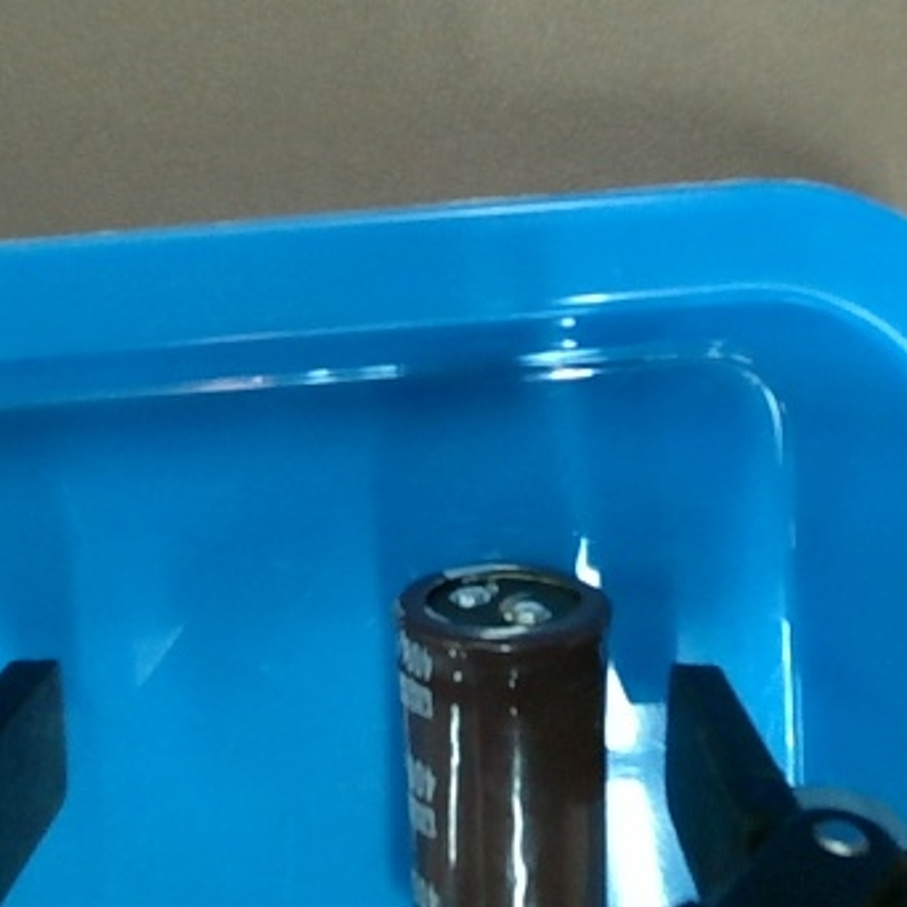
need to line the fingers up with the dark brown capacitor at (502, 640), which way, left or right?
Right for the dark brown capacitor at (502, 640).

